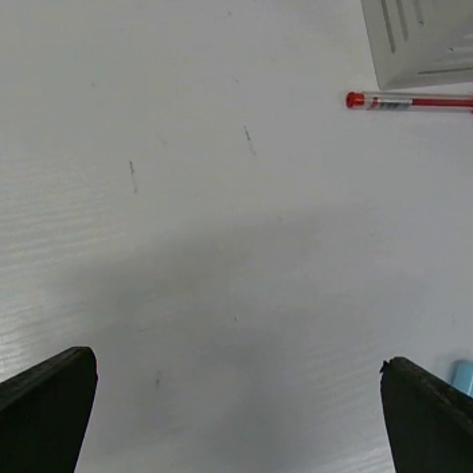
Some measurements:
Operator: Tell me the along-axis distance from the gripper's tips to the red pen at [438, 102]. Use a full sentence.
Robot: For the fingertips to be even with the red pen at [438, 102], the arm must advance 8.1 in.
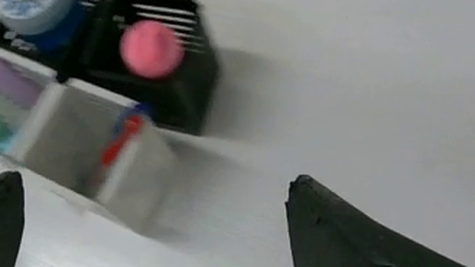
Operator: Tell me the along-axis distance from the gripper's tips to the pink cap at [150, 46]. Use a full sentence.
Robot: For the fingertips to be even with the pink cap at [150, 46], the arm must advance 8.8 in.
